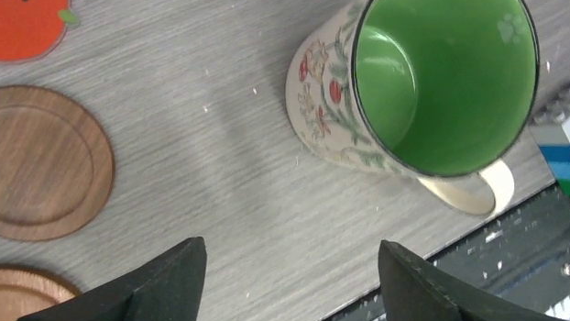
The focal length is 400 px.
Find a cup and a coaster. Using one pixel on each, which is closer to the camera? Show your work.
Cup: at (412, 76), depth ≈ 27.5 cm
Coaster: at (24, 148), depth ≈ 22.4 cm
Comparison: 22.4 < 27.5
Answer: coaster
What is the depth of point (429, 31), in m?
0.236
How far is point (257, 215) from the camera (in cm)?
27.5
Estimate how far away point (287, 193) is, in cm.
27.9
